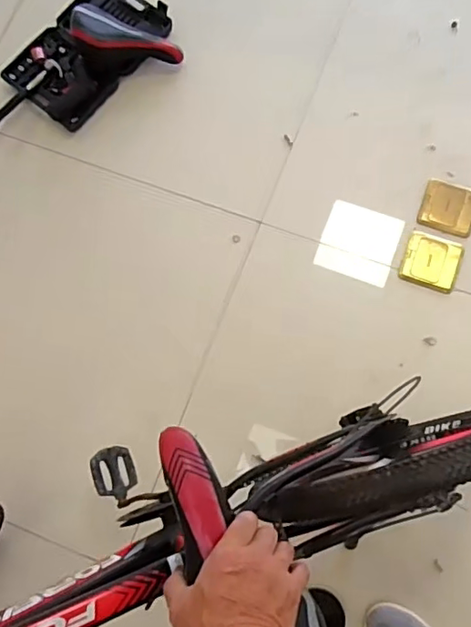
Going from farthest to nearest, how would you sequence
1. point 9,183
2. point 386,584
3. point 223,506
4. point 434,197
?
point 9,183, point 434,197, point 386,584, point 223,506

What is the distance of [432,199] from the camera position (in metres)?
1.242

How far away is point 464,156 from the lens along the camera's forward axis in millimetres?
1260

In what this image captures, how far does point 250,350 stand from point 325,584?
507 millimetres

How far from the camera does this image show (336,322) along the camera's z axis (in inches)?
49.02

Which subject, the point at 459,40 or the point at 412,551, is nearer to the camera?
the point at 412,551

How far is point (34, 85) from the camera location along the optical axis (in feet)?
4.462

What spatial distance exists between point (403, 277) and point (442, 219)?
0.544 ft

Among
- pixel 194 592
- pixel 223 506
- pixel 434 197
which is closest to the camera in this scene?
pixel 194 592

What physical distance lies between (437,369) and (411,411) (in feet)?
0.368

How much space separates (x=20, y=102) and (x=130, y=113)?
26.0 centimetres

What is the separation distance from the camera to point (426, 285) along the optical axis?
3.897ft

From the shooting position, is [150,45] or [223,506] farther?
[150,45]

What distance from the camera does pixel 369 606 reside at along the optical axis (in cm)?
104.7

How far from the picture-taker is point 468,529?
1066mm

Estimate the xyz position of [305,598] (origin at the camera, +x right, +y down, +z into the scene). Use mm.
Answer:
(67, 273, 516)

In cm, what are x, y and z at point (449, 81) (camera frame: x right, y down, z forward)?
(49.6, -53.7, 126.8)

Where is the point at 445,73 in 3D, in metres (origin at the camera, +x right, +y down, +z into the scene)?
(0.481, -0.550, 1.257)

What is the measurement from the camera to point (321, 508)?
680 millimetres

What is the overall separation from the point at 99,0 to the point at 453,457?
1.358 metres

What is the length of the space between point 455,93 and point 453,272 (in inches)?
16.92

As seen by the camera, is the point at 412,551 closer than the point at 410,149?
Yes

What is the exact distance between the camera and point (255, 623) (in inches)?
17.63
